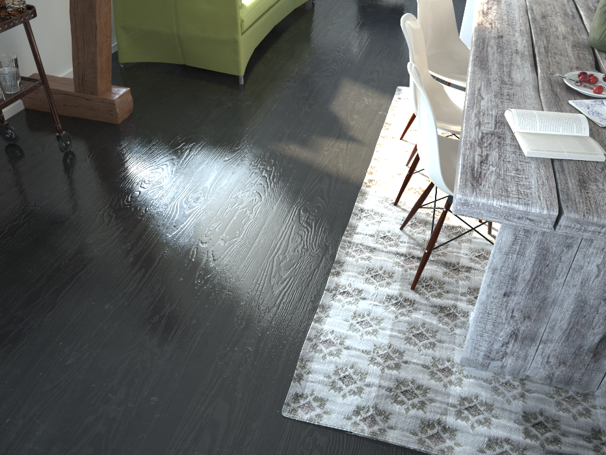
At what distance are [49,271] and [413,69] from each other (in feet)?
5.08

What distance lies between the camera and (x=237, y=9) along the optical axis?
3.52 meters

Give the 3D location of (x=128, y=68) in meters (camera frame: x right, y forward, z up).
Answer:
(-1.19, 3.91, 1.08)

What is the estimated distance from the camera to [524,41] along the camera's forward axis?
225 cm

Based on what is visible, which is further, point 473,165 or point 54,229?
point 54,229

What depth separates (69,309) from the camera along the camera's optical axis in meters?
2.07

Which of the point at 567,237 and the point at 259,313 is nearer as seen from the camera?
the point at 567,237

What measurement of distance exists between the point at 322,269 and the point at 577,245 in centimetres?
100

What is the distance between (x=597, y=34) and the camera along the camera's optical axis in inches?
84.9

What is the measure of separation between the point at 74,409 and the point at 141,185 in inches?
49.5

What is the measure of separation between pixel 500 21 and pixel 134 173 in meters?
1.82

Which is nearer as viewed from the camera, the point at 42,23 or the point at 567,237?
the point at 567,237

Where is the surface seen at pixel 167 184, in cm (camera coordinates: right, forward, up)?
(-65, 276, 21)

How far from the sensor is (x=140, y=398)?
1.78 meters

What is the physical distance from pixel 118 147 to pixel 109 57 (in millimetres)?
540

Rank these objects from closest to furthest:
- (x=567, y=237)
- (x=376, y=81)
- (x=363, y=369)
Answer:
(x=567, y=237) < (x=363, y=369) < (x=376, y=81)

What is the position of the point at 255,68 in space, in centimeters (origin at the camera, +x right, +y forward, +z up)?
(-33, 400, 110)

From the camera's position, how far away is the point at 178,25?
367cm

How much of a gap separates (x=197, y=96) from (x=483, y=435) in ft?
8.65

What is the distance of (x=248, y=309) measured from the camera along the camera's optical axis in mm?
2109

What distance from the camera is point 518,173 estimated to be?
1.43m

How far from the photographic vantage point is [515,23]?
2.43 metres

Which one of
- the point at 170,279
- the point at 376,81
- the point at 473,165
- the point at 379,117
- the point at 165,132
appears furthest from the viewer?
the point at 376,81
